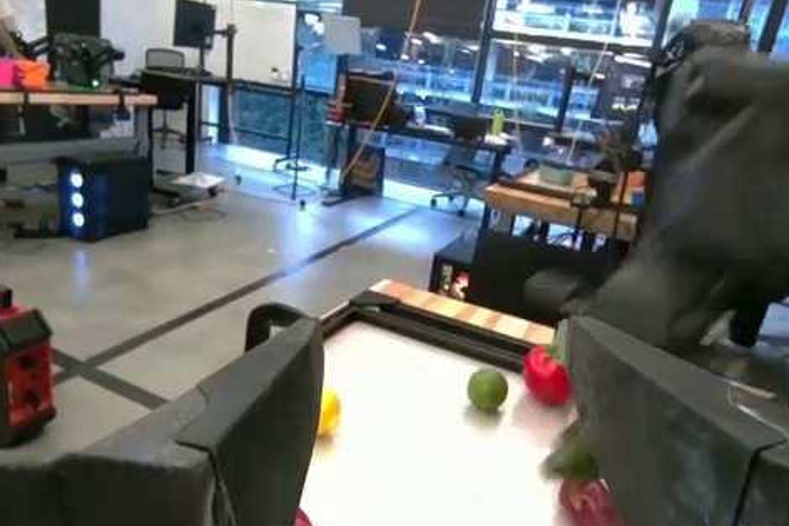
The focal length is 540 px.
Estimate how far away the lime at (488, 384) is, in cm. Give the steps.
Actual size ≈ 4.7 cm
Opposite edges: (488, 369), (488, 411)
Size in pixels = 411 - 369 = 42 px
Distance from the camera = focal length * actual size / size in pixels = 540 * 4.7 / 42 = 60.4 cm
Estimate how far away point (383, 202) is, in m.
5.128
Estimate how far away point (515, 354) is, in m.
0.751
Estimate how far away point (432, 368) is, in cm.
70.3
